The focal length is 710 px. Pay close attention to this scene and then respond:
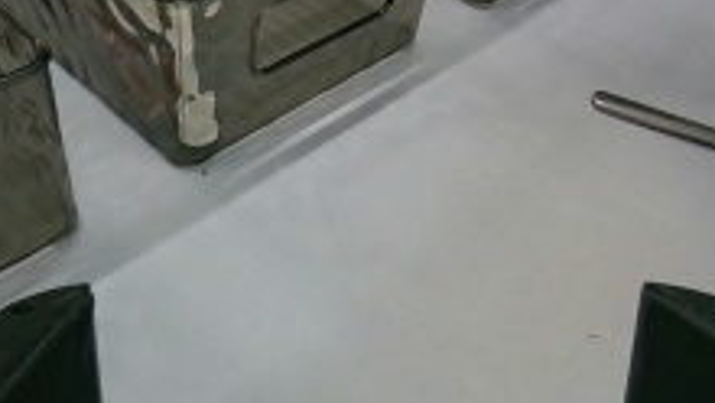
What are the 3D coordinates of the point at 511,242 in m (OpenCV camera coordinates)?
(0.061, 0.017, 0.285)

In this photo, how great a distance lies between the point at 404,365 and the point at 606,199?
0.128m

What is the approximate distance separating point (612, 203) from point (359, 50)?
0.424 feet

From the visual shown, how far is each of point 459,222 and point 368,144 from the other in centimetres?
5.4

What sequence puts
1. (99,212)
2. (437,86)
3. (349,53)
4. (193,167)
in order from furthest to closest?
(437,86), (349,53), (193,167), (99,212)

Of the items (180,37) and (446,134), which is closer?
(180,37)

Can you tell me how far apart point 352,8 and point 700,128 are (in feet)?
0.587

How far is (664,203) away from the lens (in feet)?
1.033

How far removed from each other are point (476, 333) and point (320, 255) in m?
0.064

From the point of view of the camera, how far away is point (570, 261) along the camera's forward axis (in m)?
0.284

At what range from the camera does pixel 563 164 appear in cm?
32.2

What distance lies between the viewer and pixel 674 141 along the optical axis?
0.345 metres

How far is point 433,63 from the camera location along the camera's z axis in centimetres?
35.9

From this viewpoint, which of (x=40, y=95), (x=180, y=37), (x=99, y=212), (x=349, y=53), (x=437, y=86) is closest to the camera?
(x=40, y=95)

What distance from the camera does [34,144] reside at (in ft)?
0.704

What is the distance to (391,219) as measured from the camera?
0.933 ft

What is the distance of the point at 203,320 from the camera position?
0.239 meters

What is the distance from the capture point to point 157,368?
0.223m

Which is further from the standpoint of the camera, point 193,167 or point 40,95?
point 193,167

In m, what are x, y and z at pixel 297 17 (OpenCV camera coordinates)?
(-0.031, -0.091, 0.364)

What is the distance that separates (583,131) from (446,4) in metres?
0.109

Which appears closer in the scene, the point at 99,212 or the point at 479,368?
the point at 479,368

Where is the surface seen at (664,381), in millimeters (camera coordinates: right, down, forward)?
(40, 24, 92)
